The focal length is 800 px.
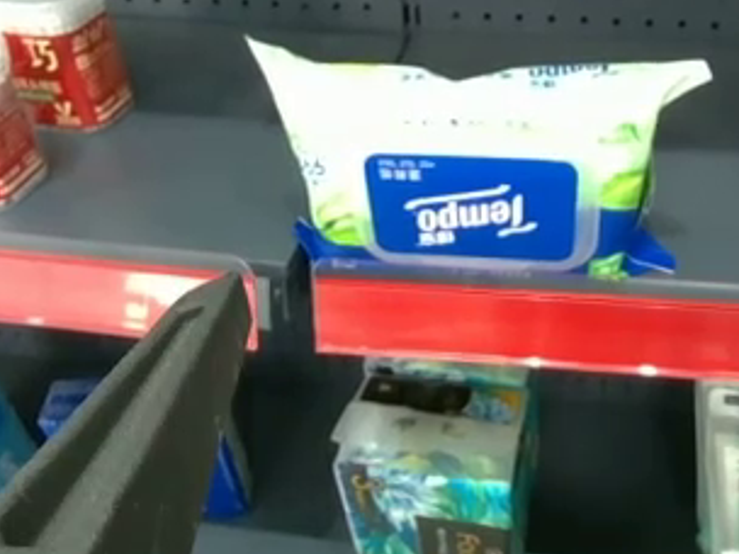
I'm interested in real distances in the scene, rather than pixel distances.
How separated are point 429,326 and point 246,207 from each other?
0.424 ft

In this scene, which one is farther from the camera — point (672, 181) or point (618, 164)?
point (672, 181)

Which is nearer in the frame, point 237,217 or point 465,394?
point 237,217

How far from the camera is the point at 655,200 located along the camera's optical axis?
1.454 ft

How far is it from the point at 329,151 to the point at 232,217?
10.6 cm

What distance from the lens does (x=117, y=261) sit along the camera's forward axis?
0.444 meters

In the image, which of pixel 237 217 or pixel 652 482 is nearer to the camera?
pixel 237 217

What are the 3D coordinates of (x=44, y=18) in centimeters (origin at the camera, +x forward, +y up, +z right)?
(50.8, 14.6, -18.1)

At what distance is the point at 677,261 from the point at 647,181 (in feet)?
0.204

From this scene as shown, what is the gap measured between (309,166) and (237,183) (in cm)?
11.7

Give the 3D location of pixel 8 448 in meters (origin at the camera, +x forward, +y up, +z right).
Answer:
(0.792, -0.160, -0.328)

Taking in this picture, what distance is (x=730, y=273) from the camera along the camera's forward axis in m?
0.386

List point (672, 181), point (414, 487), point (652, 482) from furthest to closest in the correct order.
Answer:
point (652, 482), point (414, 487), point (672, 181)

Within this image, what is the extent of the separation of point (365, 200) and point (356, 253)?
35 mm

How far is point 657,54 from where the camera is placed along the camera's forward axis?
0.581 metres

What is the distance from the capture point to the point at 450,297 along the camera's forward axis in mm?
398

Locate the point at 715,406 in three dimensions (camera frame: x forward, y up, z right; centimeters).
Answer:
(67.9, -11.6, 30.9)

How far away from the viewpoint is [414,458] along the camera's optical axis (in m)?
0.570

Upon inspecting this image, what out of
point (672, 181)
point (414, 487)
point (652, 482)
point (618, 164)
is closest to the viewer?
point (618, 164)

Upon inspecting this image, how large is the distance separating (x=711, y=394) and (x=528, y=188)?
437mm

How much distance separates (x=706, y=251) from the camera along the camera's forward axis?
403 mm

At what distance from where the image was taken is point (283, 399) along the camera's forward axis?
90.5 centimetres

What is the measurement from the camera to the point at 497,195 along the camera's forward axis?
14.24 inches
